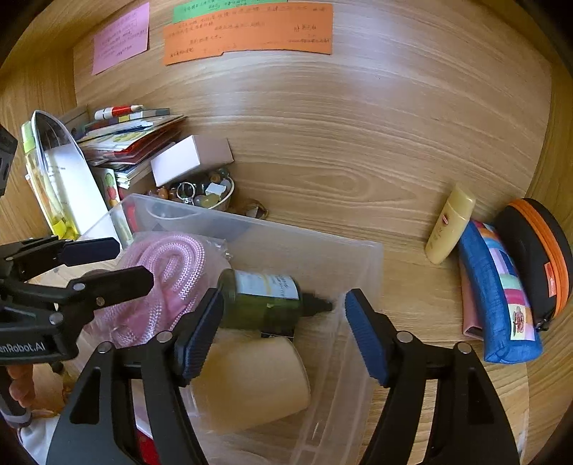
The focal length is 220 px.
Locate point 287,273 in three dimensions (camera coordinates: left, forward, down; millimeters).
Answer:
(-4, 195, 33)

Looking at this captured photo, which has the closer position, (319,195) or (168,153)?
(168,153)

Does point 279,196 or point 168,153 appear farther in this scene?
point 279,196

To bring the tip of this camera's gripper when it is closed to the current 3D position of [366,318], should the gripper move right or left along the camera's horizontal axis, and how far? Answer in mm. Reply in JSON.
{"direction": "right", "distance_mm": 34}

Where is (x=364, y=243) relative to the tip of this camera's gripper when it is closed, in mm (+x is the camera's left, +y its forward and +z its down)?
(-57, 20, -32)

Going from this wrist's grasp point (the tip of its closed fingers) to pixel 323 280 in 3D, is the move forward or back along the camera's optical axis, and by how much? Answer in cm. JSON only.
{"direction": "forward", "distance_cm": 5.6}

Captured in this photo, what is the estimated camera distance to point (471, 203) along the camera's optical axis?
0.169m

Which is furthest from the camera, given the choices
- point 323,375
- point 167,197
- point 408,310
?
point 167,197

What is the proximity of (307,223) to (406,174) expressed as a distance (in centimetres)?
14.5

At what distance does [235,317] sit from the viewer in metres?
0.130

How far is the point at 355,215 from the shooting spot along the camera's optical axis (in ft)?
0.913

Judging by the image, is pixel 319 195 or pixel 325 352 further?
pixel 319 195

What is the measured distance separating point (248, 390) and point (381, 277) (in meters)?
0.100

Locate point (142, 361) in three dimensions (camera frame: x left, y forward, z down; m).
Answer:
(0.049, 0.055, 0.043)

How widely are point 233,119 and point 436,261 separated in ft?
1.018

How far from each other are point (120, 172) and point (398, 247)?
1.151 ft

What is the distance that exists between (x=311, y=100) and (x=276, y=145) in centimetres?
6.9

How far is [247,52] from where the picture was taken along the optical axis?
0.175 meters

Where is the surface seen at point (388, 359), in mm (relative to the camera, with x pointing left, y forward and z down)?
(-37, 63, 43)

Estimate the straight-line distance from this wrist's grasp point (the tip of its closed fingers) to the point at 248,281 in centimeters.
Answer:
2.5

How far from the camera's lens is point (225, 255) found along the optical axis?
190mm

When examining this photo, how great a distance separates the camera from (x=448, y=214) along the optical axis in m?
0.203

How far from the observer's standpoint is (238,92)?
0.210 m

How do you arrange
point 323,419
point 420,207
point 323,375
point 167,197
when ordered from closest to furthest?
point 323,419
point 323,375
point 167,197
point 420,207

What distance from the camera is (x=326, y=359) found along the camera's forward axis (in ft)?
0.508

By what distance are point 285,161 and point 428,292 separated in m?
0.229

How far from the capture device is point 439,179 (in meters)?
0.215
